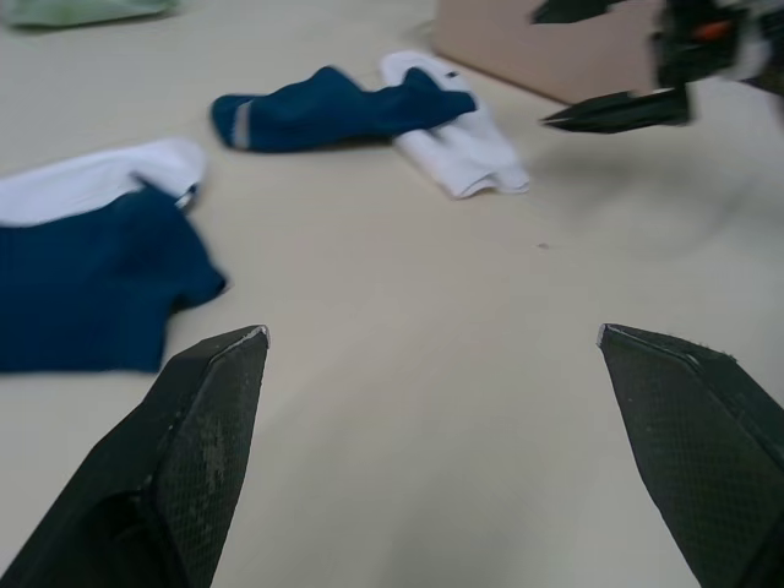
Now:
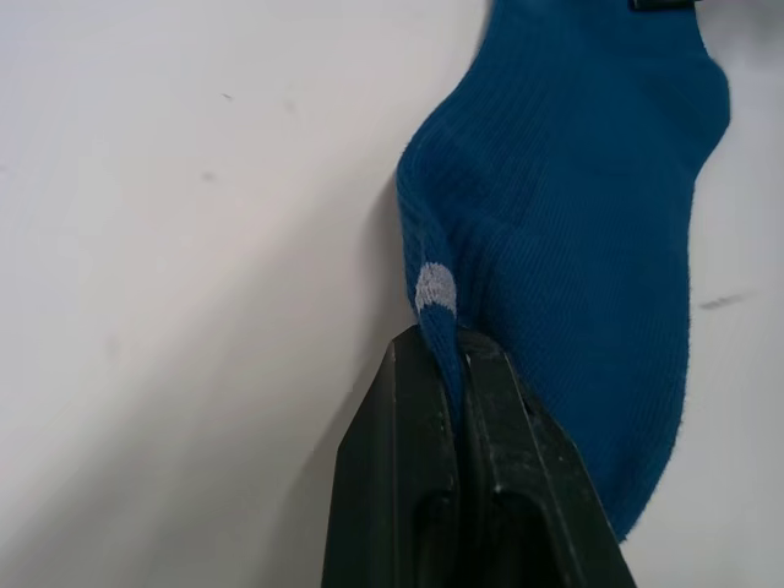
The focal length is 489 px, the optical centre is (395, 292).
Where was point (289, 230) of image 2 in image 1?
[415, 422]
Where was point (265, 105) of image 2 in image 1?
[401, 340]
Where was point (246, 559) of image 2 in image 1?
out of view
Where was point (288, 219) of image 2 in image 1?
[414, 415]
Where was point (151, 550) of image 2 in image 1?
out of view
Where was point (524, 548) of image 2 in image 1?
on the gripper
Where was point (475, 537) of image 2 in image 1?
on the gripper
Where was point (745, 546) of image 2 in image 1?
out of view
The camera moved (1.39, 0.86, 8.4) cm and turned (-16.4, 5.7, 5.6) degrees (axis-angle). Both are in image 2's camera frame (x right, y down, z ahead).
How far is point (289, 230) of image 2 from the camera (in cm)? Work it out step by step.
In image 1: (415, 422)
Lens distortion: small
Without the rotation = (415, 422) rotated by (16.4, -5.7, -5.6) degrees = (372, 279)
Disparity in x = 372 − 289 = 83 px
Pixels from centre = 372 − 395 = -23 px
Depth = (focal length × move right − pixels from centre × move ahead) / disparity = (489 × 1.39 − (-23) × 8.4) / 83 = (679.71 − (-193.2)) / 83 = 872.91 / 83 = 10.5 cm
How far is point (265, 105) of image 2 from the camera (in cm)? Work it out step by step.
In image 1: (401, 340)
Lens distortion: small
Without the rotation = (401, 340) rotated by (16.4, -5.7, -5.6) degrees = (350, 200)
Disparity in y = 200 − 105 = 95 px
Pixels from centre = 200 − 292 = -92 px
Depth = (focal length × move down − pixels from centre × move ahead) / disparity = (489 × 0.86 − (-92) × 8.4) / 95 = (420.54 − (-772.8)) / 95 = 1193.34 / 95 = 12.6 cm
